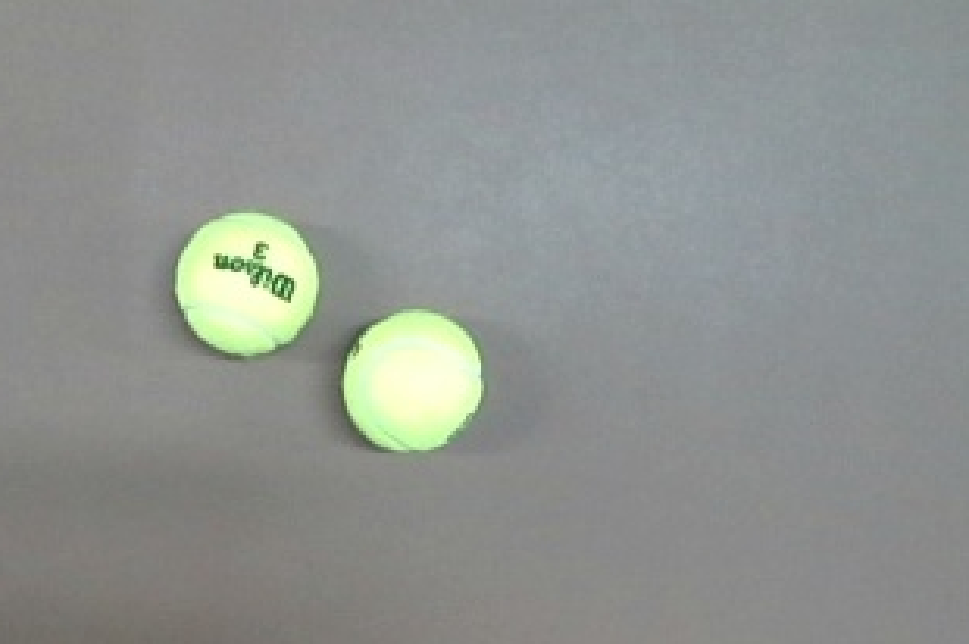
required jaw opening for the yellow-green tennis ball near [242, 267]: 6.6 cm.
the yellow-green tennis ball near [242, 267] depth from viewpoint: 55.8 cm.
